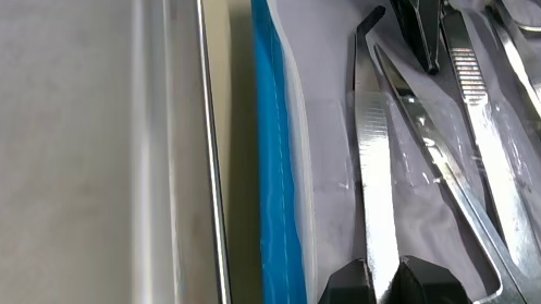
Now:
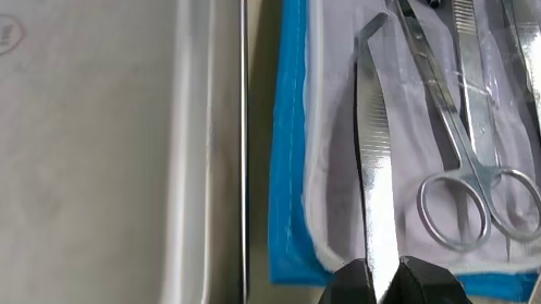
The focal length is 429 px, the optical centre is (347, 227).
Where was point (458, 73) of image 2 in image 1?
[476, 157]
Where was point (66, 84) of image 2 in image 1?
[0, 220]
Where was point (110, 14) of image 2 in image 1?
[52, 128]
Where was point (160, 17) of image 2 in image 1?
[112, 125]
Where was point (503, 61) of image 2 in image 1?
[526, 131]
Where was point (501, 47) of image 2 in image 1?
[520, 114]
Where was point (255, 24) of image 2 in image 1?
[226, 121]
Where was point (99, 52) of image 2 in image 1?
[40, 176]
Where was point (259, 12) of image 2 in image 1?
[229, 106]
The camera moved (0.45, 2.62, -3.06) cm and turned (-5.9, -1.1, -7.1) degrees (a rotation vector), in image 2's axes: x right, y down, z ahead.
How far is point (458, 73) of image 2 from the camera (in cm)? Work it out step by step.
Match in image 1: (476, 157)
Lens distortion: small
Without the rotation = (476, 157) rotated by (5.9, 1.1, 7.1) degrees = (498, 128)
Disparity in y = 128 - 73 = 55 px
Pixels from centre = 128 - 227 = -99 px
Depth = (focal length × move down - pixels from centre × move ahead) / disparity = (429 × 2.62 - (-99) × (-3.06)) / 55 = (1123.98 - 302.94) / 55 = 821.04 / 55 = 14.9 cm
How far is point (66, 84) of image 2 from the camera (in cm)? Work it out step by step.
Match in image 1: (0, 220)
Lens distortion: too large to triangulate
Depth ≈ 16.1 cm
